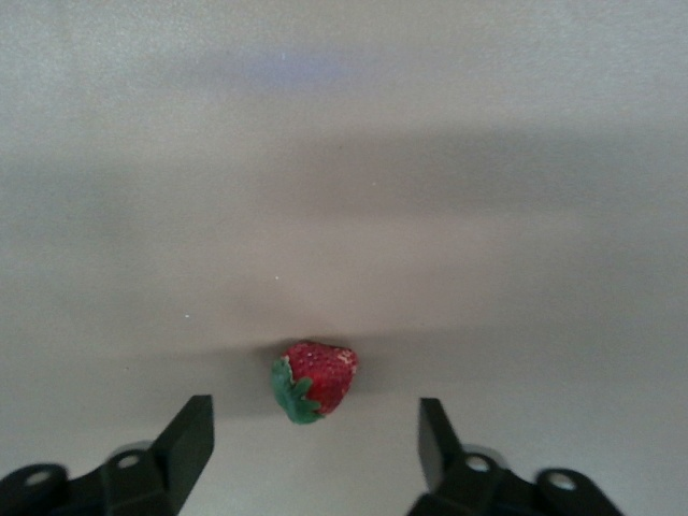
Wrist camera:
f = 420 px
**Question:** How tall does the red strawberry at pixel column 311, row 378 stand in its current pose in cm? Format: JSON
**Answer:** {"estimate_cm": 2.7}

